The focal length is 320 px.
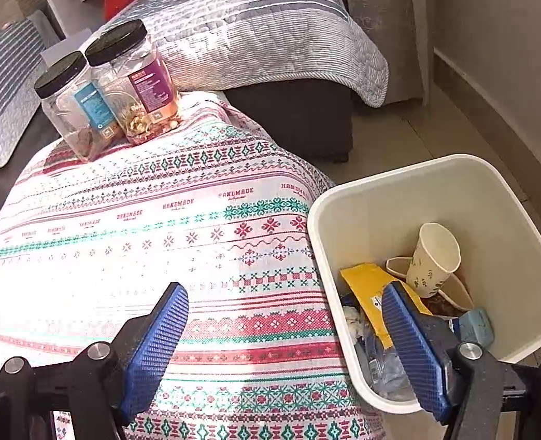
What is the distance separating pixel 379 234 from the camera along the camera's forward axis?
0.39 m

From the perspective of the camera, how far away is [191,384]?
24.6cm

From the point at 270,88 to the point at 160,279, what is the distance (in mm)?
346

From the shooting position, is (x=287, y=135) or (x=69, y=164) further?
(x=287, y=135)

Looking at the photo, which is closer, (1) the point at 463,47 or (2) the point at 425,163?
(2) the point at 425,163

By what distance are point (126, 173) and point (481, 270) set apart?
1.610 feet

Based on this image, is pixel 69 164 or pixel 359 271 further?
pixel 69 164

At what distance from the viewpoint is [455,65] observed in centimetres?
65.5

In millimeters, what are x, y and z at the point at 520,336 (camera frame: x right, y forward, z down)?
(277, 260, 136)

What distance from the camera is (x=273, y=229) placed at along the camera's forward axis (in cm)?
31.0

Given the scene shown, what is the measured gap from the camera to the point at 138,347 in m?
0.08

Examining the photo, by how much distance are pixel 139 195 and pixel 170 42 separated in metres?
0.25

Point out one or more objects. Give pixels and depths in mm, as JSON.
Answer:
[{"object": "cup", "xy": [435, 254], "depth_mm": 350}, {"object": "yellow foil snack wrapper", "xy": [370, 283], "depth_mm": 405}]

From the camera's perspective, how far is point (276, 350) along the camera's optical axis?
0.25 m

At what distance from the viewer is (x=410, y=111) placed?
726 mm

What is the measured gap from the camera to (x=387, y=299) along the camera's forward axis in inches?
4.14

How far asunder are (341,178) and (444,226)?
301 millimetres

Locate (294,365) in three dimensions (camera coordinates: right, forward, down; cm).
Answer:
(1.8, 23.6, 11.6)
